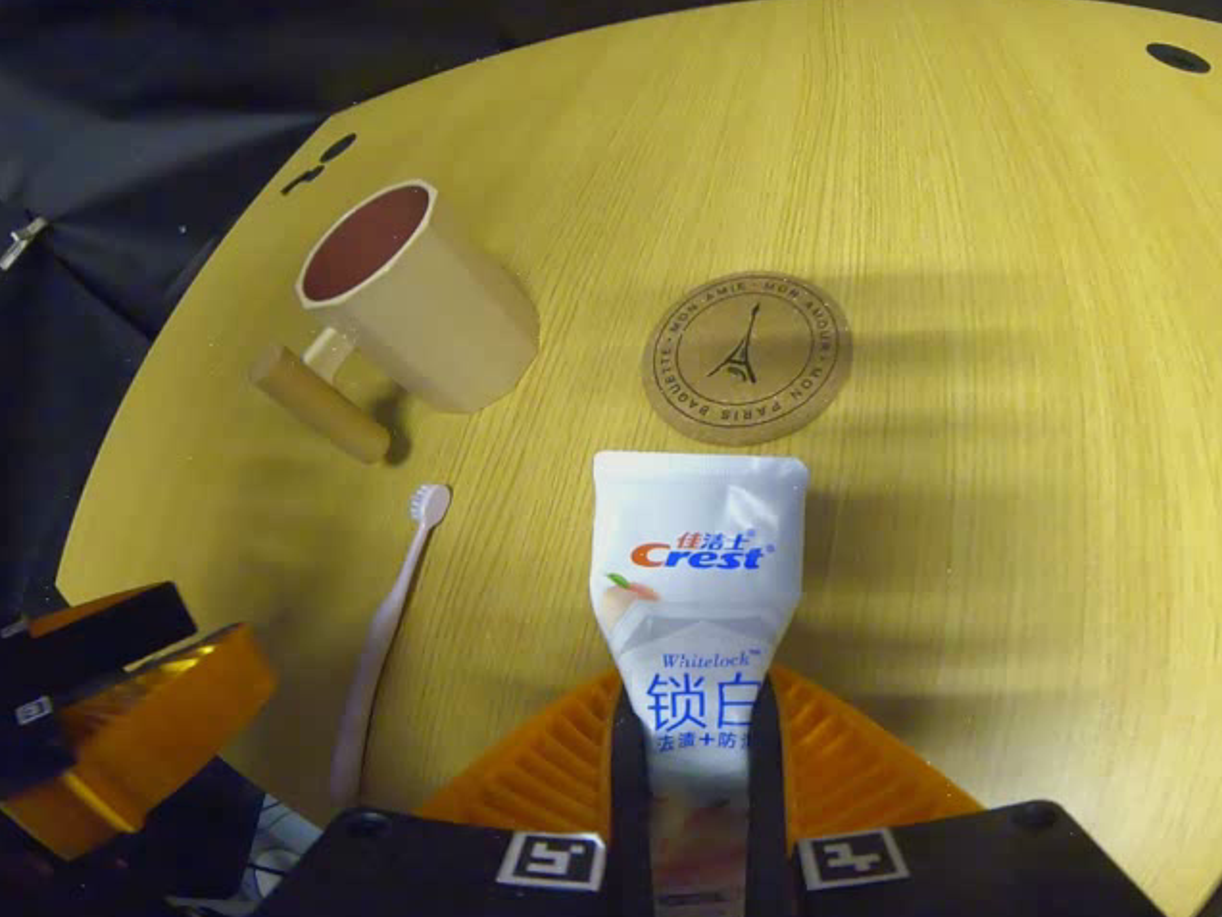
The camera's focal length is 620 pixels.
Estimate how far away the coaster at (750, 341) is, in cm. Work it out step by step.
Actual size ~ 9.2 cm
Edge pixels: (646, 358), (848, 358)
Size in the image = 848 - 646 = 202 px
Depth = focal length * actual size / size in the image = 620 * 9.2 / 202 = 28.2 cm
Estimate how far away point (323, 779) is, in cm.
21.9
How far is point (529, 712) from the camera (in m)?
0.21
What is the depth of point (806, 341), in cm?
26.4
